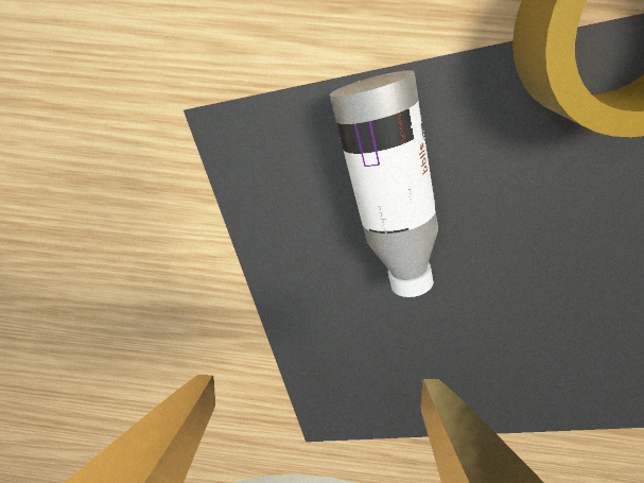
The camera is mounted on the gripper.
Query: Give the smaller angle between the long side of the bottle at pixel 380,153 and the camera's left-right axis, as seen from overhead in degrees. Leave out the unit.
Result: 74
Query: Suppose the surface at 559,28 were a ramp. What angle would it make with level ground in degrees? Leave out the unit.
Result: 0
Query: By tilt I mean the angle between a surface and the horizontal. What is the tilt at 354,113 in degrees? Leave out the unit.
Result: 27
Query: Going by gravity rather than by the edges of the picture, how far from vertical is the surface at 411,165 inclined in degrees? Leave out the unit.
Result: 56
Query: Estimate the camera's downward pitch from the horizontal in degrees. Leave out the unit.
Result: 60
